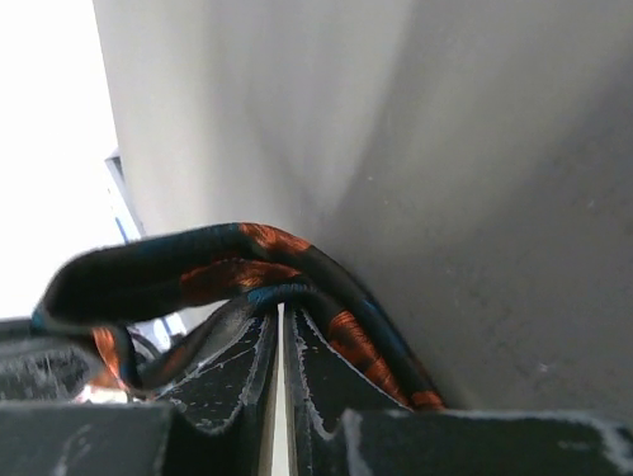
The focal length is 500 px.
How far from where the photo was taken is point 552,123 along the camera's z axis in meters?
0.071

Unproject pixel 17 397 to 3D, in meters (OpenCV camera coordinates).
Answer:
(-0.076, 0.040, 0.121)

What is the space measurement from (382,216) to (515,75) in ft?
0.154

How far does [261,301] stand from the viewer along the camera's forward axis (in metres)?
0.130

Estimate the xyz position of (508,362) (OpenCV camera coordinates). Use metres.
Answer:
(0.036, 0.023, 0.094)

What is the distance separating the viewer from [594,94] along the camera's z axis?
65 mm

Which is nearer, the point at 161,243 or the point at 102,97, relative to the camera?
the point at 161,243

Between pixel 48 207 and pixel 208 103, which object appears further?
pixel 48 207

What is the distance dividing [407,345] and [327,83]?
6.5cm

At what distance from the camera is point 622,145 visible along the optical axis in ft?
0.209

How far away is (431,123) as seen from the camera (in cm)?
9.1

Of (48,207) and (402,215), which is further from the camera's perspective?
(48,207)

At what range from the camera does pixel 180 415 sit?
0.109 feet

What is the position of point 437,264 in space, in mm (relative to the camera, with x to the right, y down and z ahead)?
(24, 5, 102)

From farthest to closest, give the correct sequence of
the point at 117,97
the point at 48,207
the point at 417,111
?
the point at 48,207
the point at 117,97
the point at 417,111

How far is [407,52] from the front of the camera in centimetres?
9.0

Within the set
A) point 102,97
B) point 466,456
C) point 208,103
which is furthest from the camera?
point 102,97

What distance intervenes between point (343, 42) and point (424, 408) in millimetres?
83

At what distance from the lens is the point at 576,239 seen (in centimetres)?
7.3

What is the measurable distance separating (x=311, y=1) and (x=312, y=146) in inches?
1.38

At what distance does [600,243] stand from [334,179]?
0.222 feet

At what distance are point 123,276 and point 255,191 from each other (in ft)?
0.197

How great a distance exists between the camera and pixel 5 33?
1.240 ft
